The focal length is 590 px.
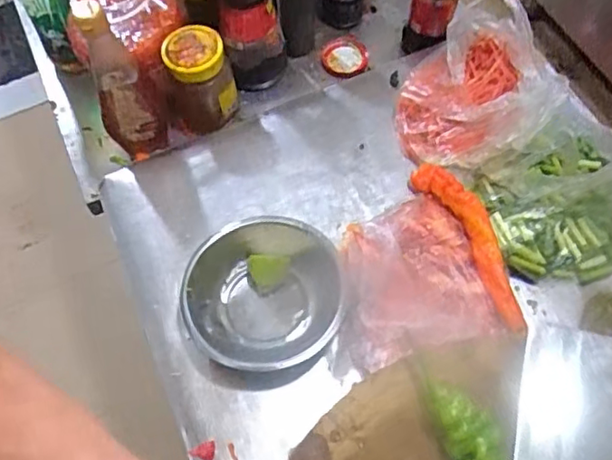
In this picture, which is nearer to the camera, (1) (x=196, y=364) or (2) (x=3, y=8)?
(1) (x=196, y=364)

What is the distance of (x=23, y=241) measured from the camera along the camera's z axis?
158.7cm

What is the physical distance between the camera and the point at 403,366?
482 mm

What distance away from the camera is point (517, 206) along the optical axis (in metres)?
0.635

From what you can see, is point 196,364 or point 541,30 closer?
point 196,364

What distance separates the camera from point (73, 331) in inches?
57.45

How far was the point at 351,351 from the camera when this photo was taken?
1.940 feet

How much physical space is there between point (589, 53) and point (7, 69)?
1740 millimetres

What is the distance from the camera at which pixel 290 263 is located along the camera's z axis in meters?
0.643

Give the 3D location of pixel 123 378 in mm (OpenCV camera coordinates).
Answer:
(-410, 335, 1334)

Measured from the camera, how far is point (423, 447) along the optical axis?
45.0 centimetres

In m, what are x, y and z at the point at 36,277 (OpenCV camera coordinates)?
(-0.710, 0.125, 1.564)

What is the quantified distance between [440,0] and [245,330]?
47.8 cm

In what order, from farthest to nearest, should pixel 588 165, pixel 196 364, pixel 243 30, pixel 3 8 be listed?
1. pixel 3 8
2. pixel 243 30
3. pixel 588 165
4. pixel 196 364

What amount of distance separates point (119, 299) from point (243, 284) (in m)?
0.921

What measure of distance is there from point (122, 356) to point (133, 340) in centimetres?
4.4

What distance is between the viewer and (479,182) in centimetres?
67.2

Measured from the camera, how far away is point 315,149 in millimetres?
733

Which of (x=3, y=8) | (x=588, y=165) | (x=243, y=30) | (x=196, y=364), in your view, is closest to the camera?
(x=196, y=364)

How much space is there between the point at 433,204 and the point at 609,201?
191 millimetres

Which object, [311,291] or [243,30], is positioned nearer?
[311,291]

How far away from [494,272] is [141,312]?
0.370m

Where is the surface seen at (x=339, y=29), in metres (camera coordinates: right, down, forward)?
(0.049, -0.299, 0.884)
